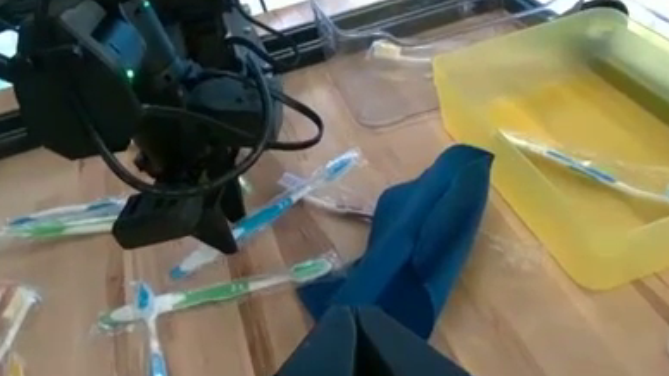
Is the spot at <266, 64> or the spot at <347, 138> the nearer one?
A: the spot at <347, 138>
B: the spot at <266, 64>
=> A
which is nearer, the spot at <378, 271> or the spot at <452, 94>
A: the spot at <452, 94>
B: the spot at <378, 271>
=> B
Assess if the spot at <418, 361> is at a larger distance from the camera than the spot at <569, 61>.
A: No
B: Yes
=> A
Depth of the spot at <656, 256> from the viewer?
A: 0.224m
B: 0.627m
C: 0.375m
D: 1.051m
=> C
